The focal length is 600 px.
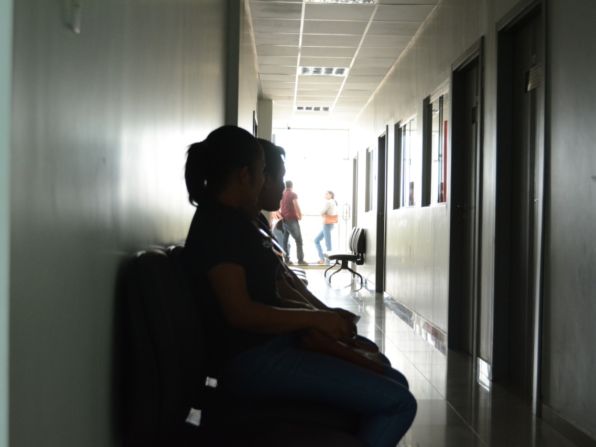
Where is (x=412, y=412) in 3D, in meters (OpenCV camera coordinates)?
(0.36, 0.59, 1.85)

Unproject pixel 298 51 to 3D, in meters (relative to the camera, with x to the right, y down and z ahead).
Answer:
(0.00, -2.34, 8.07)

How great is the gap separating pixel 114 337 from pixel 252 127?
695 cm

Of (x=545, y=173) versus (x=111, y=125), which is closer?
(x=111, y=125)

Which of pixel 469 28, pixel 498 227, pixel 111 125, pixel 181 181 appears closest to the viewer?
pixel 111 125

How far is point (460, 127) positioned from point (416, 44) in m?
2.20

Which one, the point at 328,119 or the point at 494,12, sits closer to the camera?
the point at 494,12

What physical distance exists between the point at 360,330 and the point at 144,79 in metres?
4.46

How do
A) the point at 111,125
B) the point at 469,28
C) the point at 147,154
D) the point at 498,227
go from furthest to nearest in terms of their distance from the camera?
the point at 469,28, the point at 498,227, the point at 147,154, the point at 111,125

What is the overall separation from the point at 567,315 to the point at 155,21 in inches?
95.1

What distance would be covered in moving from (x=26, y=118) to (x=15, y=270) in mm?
239

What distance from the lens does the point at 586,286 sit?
2821 millimetres

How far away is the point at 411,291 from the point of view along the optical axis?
6960mm

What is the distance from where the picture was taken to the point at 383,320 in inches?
259

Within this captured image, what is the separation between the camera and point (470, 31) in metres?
4.81

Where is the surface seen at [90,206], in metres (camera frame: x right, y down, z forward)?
(-0.45, -0.04, 1.30)

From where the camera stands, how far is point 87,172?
4.17ft

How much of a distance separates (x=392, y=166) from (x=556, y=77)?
5.06m

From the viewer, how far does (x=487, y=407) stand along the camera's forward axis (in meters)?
3.49

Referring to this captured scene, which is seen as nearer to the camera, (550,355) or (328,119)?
(550,355)

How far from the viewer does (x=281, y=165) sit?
3042mm

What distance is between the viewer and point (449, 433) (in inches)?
119

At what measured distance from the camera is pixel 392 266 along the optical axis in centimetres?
823
